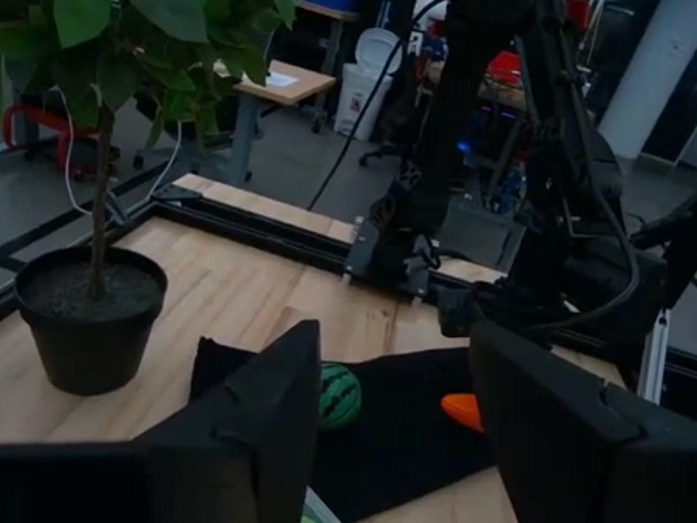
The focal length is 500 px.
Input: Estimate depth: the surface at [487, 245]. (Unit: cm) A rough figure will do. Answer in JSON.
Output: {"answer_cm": 305}
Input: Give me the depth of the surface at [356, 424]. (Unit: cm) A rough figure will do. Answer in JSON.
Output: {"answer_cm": 49}
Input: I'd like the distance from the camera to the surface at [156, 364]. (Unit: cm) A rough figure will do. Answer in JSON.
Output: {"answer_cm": 50}
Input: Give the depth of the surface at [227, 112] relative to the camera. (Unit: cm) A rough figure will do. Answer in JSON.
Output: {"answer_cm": 255}
